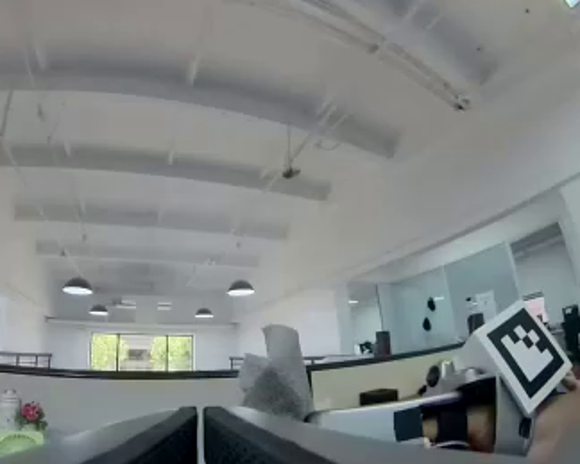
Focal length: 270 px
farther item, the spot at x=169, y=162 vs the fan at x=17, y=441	the spot at x=169, y=162
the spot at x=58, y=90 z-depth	1.85 m
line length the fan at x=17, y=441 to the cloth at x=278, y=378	0.73 m
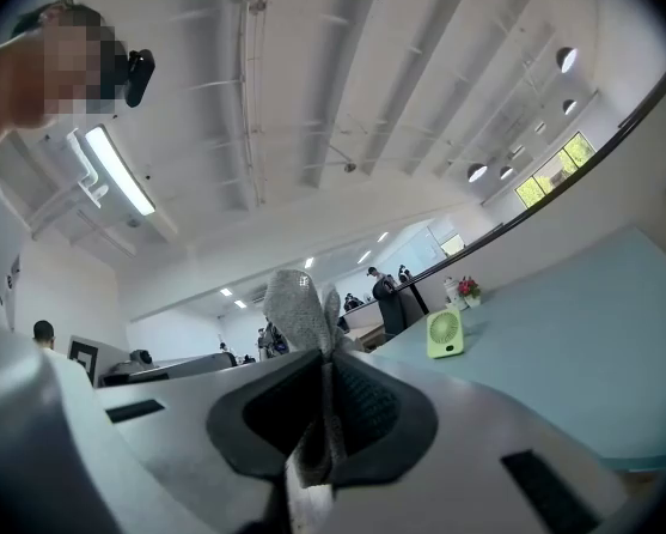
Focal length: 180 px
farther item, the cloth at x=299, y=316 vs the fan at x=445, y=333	the fan
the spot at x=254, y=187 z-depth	2.54 m
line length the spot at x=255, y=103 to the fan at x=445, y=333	2.50 m
